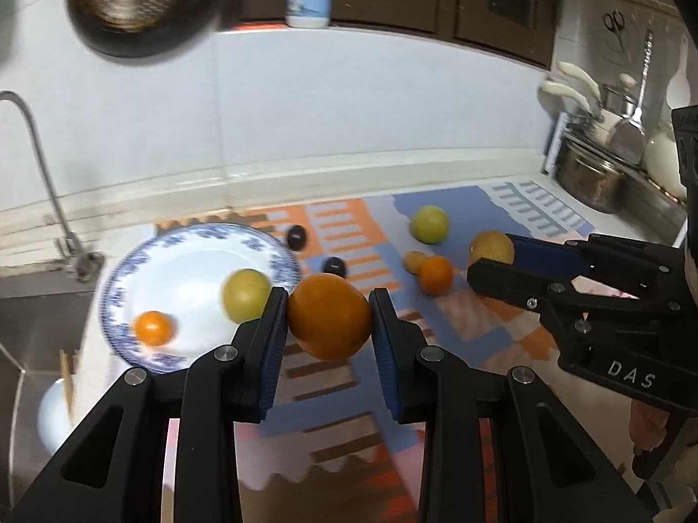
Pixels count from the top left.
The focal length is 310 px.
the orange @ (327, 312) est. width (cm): 3.3
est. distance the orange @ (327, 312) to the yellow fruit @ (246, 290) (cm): 16.3
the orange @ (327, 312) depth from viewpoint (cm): 10.4
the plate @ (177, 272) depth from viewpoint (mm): 313
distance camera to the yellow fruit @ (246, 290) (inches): 9.8
